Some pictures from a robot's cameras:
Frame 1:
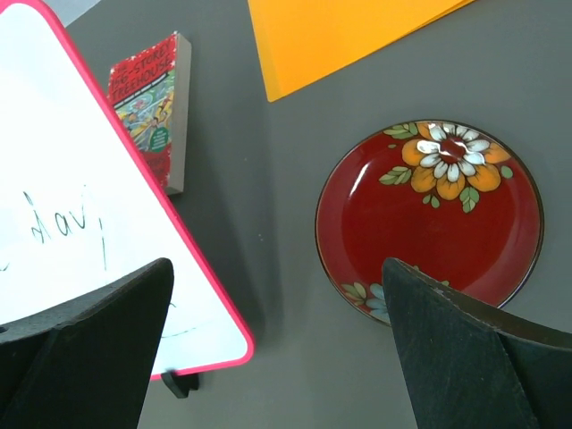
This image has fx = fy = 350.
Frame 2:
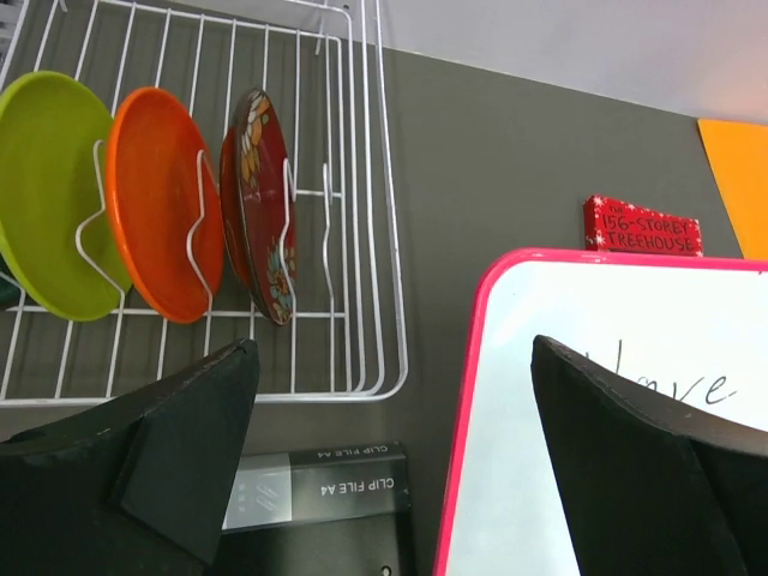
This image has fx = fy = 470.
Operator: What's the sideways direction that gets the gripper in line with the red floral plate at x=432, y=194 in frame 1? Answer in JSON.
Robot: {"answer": "right"}
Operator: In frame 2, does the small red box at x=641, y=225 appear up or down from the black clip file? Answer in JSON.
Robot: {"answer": "up"}
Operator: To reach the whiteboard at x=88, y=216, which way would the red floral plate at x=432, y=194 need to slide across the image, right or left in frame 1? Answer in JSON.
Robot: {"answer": "left"}
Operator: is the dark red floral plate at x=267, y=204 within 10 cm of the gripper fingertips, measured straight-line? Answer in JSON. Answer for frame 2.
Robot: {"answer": false}
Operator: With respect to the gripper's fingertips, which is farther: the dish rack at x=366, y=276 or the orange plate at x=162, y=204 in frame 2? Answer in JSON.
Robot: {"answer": "dish rack"}
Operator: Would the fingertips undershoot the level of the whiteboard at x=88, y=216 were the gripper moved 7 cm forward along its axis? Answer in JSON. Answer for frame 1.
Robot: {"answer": true}
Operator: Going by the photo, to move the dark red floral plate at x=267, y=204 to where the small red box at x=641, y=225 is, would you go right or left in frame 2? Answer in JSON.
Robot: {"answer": "right"}
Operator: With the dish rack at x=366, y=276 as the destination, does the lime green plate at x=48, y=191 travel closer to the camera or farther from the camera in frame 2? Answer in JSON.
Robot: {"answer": "farther"}
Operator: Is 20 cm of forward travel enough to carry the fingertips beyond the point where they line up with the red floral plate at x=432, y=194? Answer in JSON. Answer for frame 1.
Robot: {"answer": true}
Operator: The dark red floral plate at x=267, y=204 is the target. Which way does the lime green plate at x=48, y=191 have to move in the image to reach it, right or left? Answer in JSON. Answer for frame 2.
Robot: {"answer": "right"}
